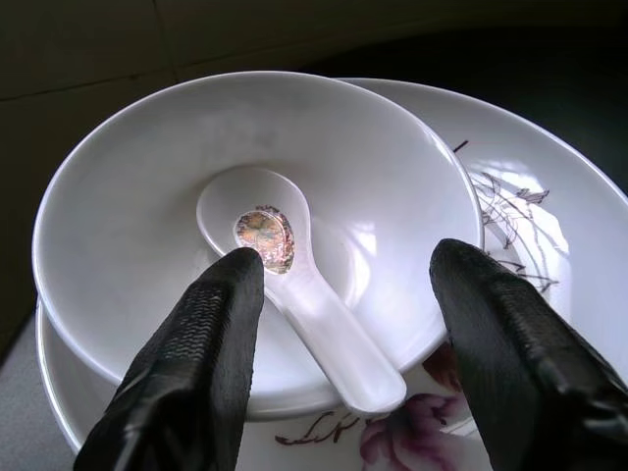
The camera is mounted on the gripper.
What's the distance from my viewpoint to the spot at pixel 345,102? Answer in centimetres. 15.3 centimetres
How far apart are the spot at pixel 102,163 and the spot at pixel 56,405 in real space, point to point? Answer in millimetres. 72 millimetres
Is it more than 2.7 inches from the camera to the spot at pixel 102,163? yep
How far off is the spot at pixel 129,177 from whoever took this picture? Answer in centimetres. 13.6 centimetres
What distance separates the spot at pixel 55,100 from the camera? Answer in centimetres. 26.1 centimetres
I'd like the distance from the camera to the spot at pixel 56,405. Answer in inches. 4.2 inches
